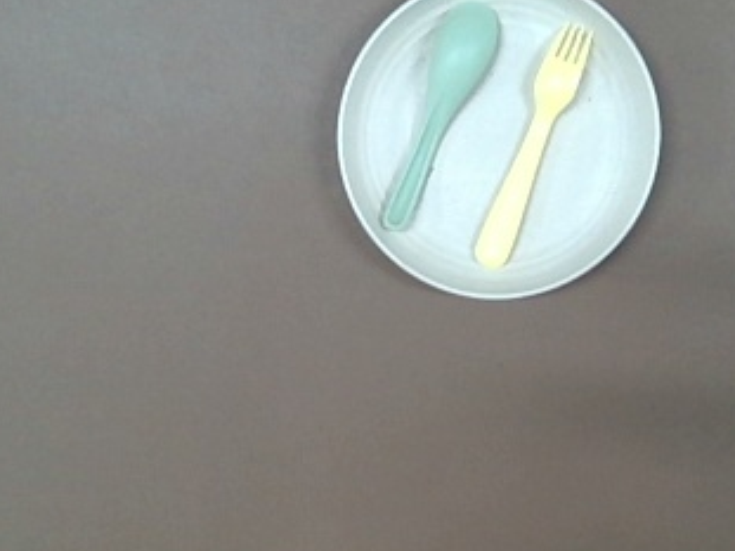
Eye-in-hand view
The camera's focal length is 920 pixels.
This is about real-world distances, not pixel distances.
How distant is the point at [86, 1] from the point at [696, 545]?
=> 54.6 cm
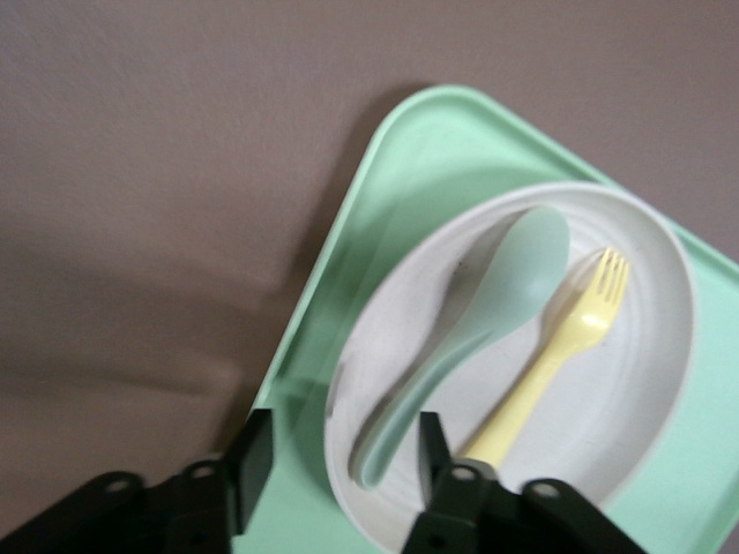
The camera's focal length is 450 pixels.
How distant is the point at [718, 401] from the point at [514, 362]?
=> 16.8 cm
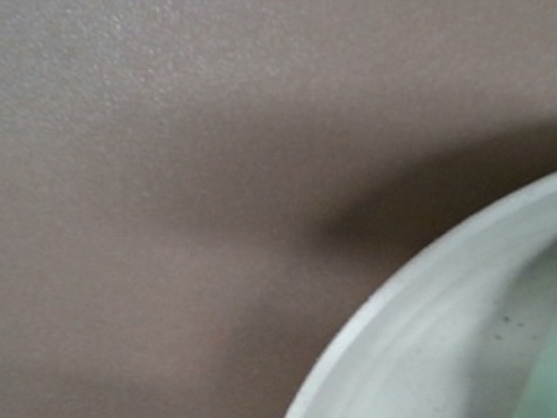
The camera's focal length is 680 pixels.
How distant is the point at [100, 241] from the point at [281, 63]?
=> 5.8 cm
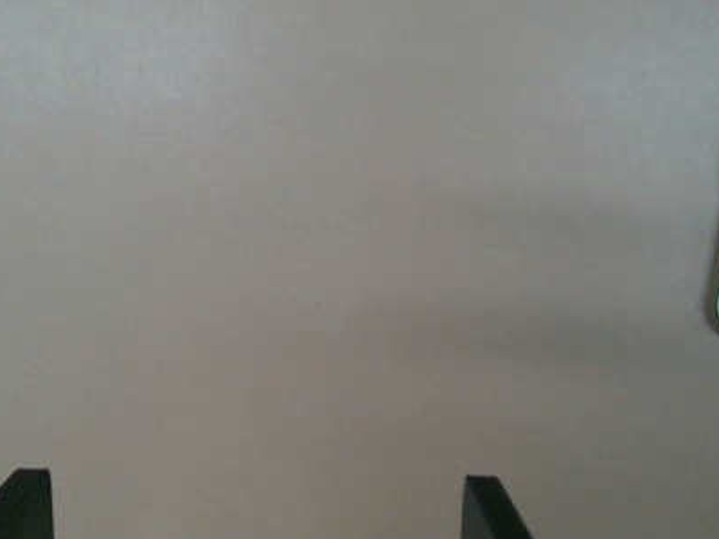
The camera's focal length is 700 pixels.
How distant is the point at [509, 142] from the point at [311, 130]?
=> 16.4 cm
